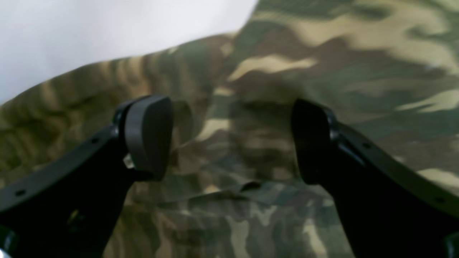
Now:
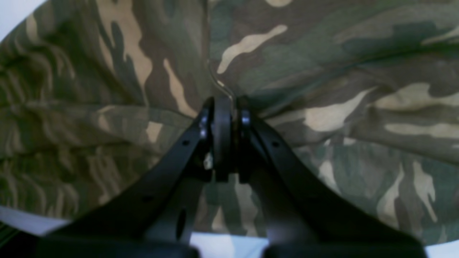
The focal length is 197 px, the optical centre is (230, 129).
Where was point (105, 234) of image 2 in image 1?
on the gripper
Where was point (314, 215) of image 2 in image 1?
on the gripper
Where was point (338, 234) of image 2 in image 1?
on the gripper
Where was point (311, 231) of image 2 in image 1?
on the gripper
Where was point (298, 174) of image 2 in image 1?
on the gripper
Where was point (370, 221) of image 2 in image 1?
on the gripper
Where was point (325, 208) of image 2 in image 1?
on the gripper
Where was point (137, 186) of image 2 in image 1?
on the gripper
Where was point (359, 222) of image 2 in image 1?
on the gripper
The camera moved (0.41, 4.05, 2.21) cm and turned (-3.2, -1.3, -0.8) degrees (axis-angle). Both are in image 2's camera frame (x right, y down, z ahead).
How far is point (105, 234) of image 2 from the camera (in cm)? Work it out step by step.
In image 1: it moves with the camera, so can't triangulate
Depth ≈ 4.5 cm
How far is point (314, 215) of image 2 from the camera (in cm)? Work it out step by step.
In image 1: it moves with the camera, so can't triangulate
Depth ≈ 5.1 cm
